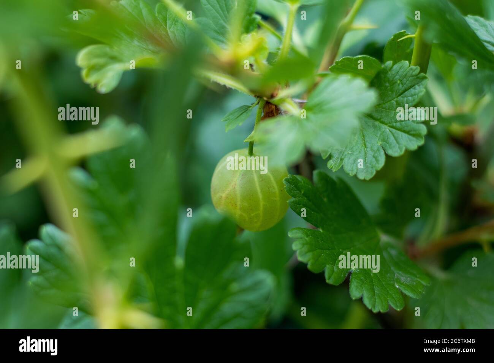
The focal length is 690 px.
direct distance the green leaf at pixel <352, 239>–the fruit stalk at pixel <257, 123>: 1.3 inches
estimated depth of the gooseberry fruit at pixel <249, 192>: 5.1 inches
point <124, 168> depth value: 5.1 inches
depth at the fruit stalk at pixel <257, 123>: 4.9 inches
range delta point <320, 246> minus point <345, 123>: 1.0 inches
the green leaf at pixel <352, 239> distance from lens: 5.5 inches
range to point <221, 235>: 5.0 inches
